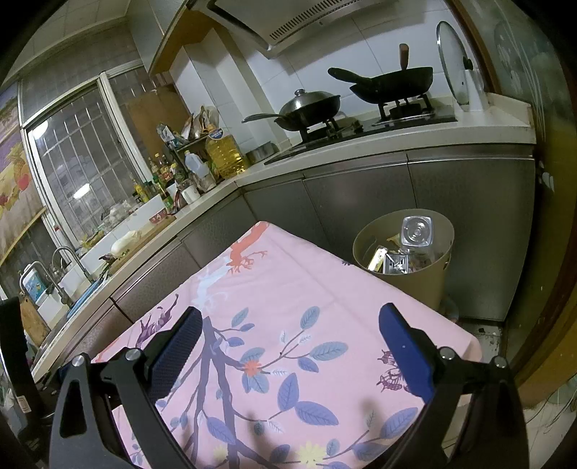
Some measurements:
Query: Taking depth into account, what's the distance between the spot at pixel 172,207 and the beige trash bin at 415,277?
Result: 49.0 inches
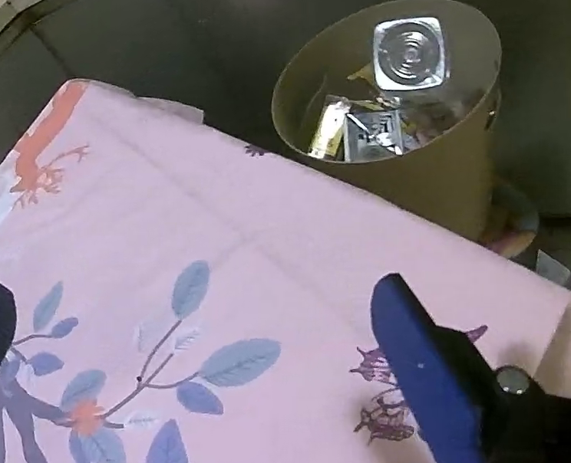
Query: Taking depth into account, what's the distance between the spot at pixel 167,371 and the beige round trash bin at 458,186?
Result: 10.2 inches
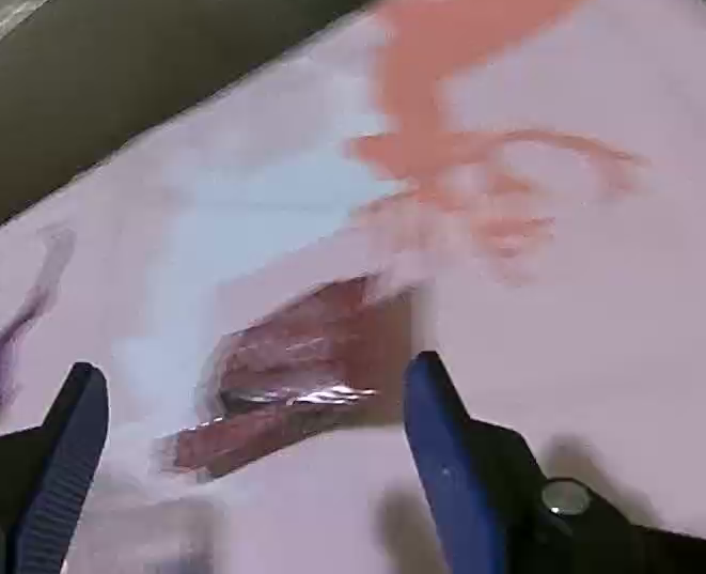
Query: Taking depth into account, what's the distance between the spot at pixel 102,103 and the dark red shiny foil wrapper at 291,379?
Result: 19.1 inches
